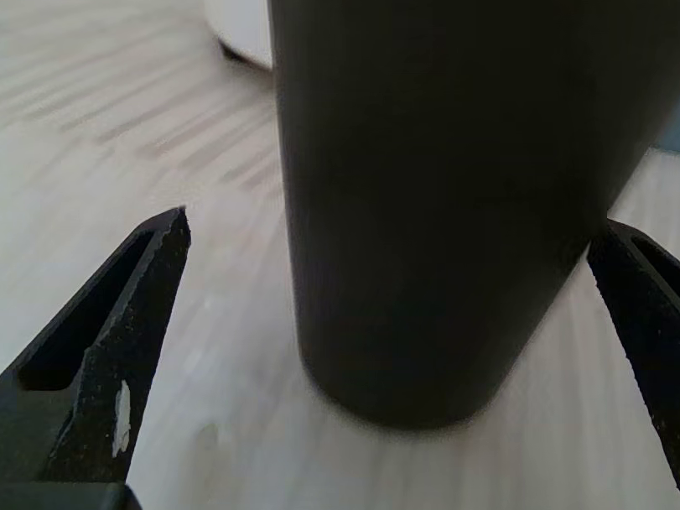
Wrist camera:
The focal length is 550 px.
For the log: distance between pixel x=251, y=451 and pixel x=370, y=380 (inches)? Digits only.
1.5
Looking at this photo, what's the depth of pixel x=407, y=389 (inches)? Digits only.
5.5
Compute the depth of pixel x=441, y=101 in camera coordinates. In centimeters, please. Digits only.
8.3
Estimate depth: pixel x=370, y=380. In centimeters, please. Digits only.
14.1
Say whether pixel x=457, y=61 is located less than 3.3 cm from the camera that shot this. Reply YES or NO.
NO.
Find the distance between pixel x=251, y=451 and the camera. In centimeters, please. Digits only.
14.9
